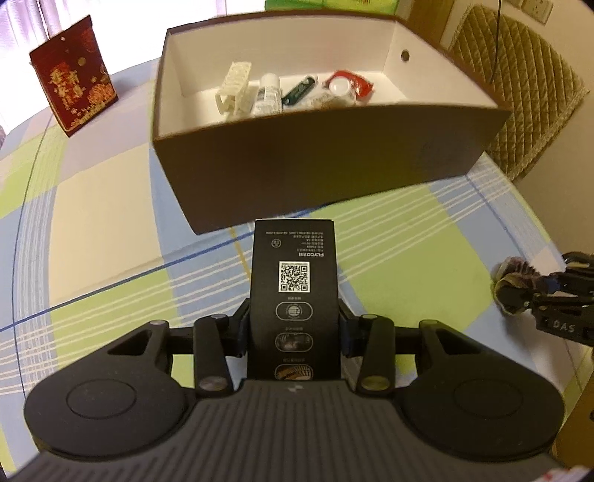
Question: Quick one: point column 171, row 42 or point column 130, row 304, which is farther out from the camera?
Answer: Point column 171, row 42

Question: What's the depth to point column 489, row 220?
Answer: 0.282 m

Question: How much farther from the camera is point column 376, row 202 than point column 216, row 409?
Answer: 0.229 m

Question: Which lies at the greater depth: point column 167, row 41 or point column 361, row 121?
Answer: Point column 167, row 41

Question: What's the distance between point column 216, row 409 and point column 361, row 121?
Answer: 0.186 m

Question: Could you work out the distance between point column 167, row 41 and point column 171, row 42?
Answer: 0.019 m

